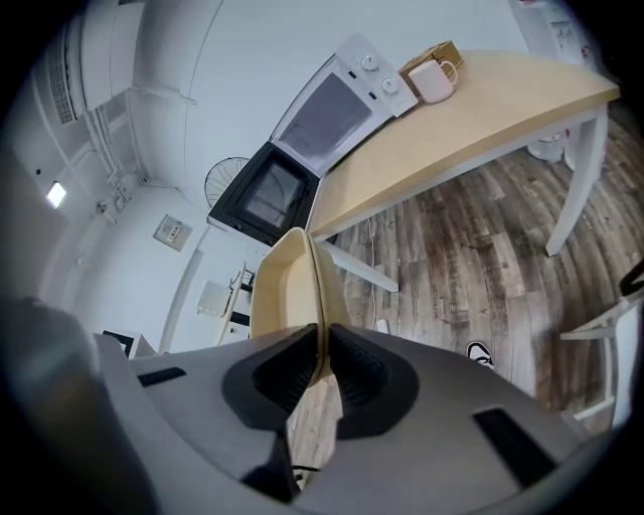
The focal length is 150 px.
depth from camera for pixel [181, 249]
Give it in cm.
It's roughly 211.5 centimeters from the lens.
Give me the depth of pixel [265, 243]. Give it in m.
I'd say 0.364 meters.
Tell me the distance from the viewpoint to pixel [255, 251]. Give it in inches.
It's about 116.1 inches away.
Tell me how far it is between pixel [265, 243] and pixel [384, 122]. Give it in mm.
Close to 535 millimeters.
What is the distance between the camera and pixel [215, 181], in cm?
That's 118.7 centimeters.
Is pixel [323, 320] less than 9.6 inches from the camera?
Yes
